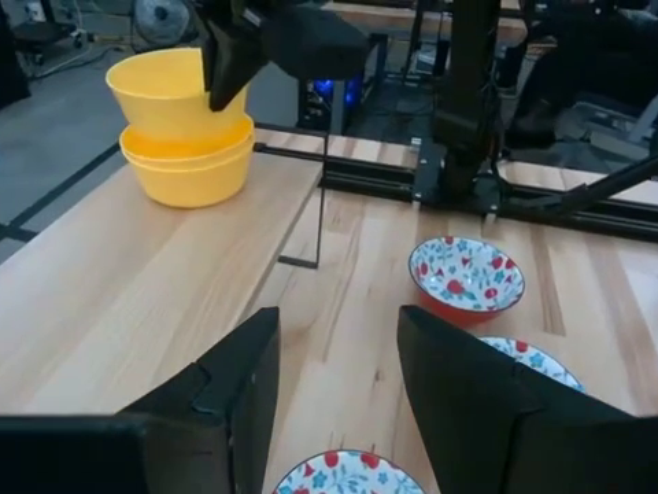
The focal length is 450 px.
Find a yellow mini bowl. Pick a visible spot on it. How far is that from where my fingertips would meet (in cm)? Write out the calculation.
Where the fingertips would meet: at (344, 329), depth ≈ 11.0 cm
Yellow mini bowl: at (152, 153), depth ≈ 36.1 cm
Forward = object depth - fingertip depth = 36.1 - 11.0 = 25.1 cm
Right of the fingertips ≈ -13.3 cm
Down from the fingertips ≈ -9.9 cm
Distance = sqrt(forward^2 + right^2 + down^2) = sqrt(25.1^2 + (-13.3)^2 + (-9.9)^2) = 30.1 cm
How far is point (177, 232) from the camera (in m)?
0.371
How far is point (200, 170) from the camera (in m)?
0.363
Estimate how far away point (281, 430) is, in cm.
39.3
